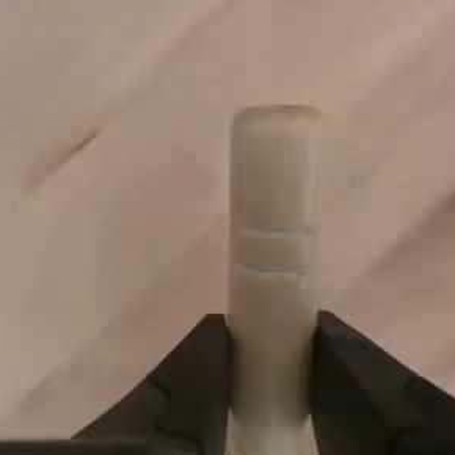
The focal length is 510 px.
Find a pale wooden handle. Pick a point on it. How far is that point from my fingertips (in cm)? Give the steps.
Where the fingertips would meet: at (266, 333), depth: about 10.9 cm
Pale wooden handle: at (275, 129), depth: about 8.5 cm
Ahead = object depth - fingertip depth = 8.5 - 10.9 = -2.4 cm
Right of the fingertips: about -0.1 cm
Down from the fingertips: about -3.8 cm
Straight-line distance = sqrt(ahead^2 + right^2 + down^2) = sqrt((-2.4)^2 + (-0.1)^2 + (-3.8)^2) = 4.5 cm
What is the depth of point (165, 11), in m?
0.16
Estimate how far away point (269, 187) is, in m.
0.09
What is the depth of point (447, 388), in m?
0.18
